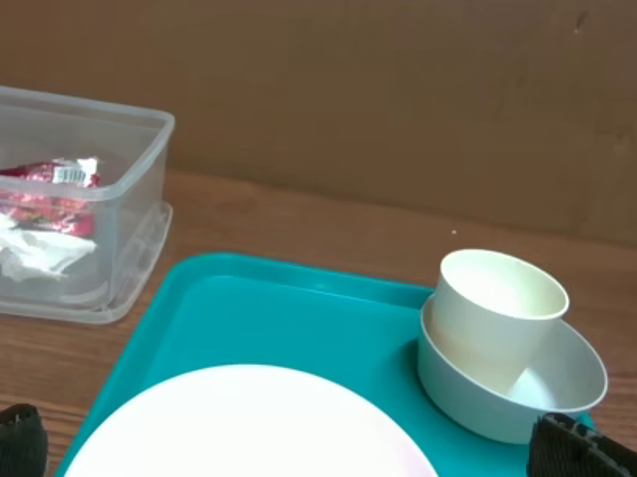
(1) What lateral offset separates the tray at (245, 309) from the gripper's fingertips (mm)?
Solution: Looks like 35 mm left.
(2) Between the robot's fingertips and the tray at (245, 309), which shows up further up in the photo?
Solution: The tray at (245, 309) is further up in the photo.
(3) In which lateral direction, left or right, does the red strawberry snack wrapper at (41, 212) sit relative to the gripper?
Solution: The answer is left.
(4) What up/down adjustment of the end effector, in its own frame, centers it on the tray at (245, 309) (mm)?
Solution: In gripper coordinates, the vertical correction needed to align with the tray at (245, 309) is 140 mm down.
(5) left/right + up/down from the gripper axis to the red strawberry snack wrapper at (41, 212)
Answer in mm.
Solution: The gripper should go 158 mm left and 45 mm down.
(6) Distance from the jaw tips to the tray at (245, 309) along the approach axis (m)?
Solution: The tray at (245, 309): 0.264 m.
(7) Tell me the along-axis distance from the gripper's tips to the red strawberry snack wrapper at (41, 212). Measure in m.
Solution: 0.229 m from the fingertips.
